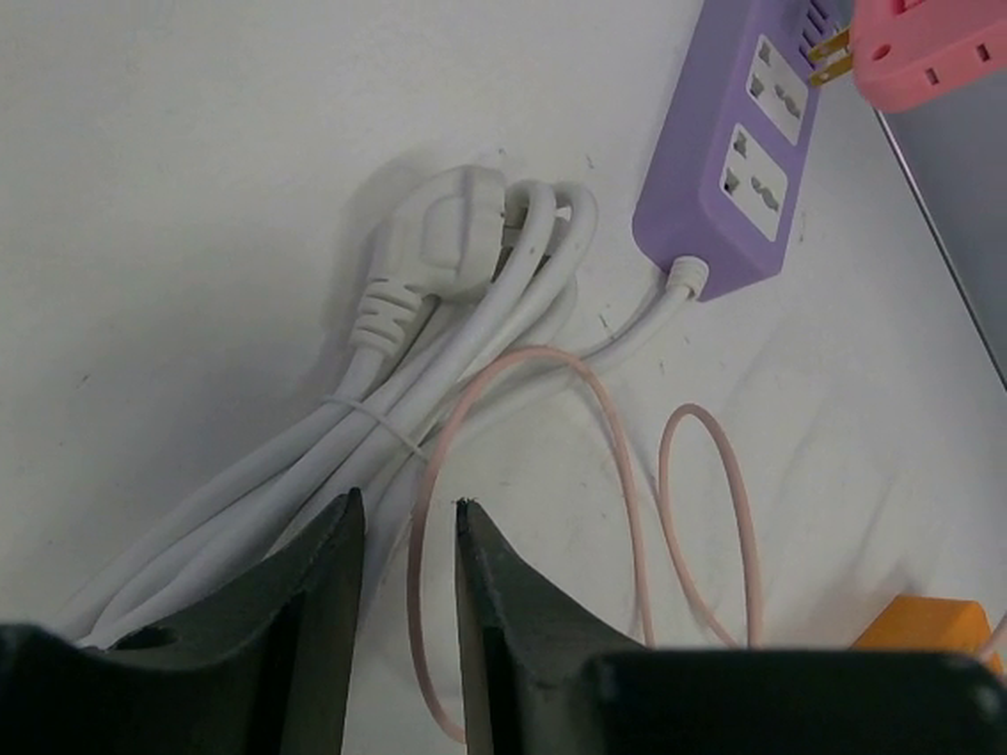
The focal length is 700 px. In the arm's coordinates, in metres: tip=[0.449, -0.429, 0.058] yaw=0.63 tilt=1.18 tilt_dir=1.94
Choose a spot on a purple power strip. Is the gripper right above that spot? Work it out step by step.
Purple power strip: at (745, 102)
Where the gripper would land: (337, 525)
Offset right in the picture ≈ 0.137 m
Offset up in the picture ≈ 0.159 m
Picture right, in the arm's axes = (cos(yaw), sin(yaw)) = (cos(0.63), sin(0.63)) = (0.808, 0.589)
Picture up, in the arm's axes = (-sin(yaw), cos(yaw)) = (-0.589, 0.808)
Move = offset right × picture right + offset up × picture up = 0.137 × (0.808, 0.589) + 0.159 × (-0.589, 0.808) = (0.017, 0.209) m
Target = tip + move = (0.449, -0.429) + (0.017, 0.209) = (0.466, -0.220) m
Length of the move = √(0.017² + 0.209²) = 0.210 m
Lined up (within 0.02 m)? 0.210 ≥ 0.02, so no
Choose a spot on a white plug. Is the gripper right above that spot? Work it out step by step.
White plug: at (441, 240)
Where the gripper would land: (337, 525)
Offset right in the picture ≈ 0.008 m
Offset up in the picture ≈ 0.067 m
Picture right, in the arm's axes = (cos(yaw), sin(yaw)) = (cos(0.63), sin(0.63)) = (0.808, 0.589)
Picture up, in the arm's axes = (-sin(yaw), cos(yaw)) = (-0.589, 0.808)
Move = offset right × picture right + offset up × picture up = 0.008 × (0.808, 0.589) + 0.067 × (-0.589, 0.808) = (-0.033, 0.059) m
Target = tip + move = (0.449, -0.429) + (-0.033, 0.059) = (0.416, -0.370) m
Length of the move = √((-0.033)² + 0.059²) = 0.068 m
Lined up (within 0.02 m)? 0.068 ≥ 0.02, so no
